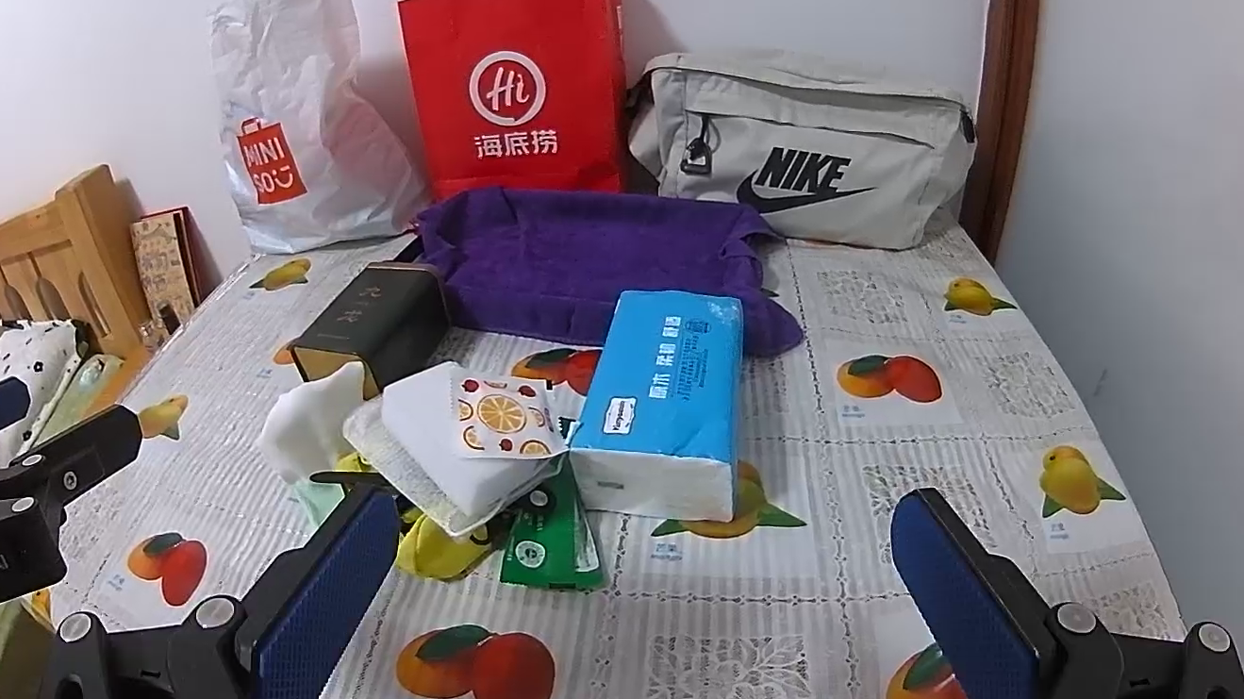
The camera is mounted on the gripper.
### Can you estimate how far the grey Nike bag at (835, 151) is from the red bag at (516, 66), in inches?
13

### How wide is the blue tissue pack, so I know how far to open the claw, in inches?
3

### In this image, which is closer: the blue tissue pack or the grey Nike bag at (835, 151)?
blue tissue pack

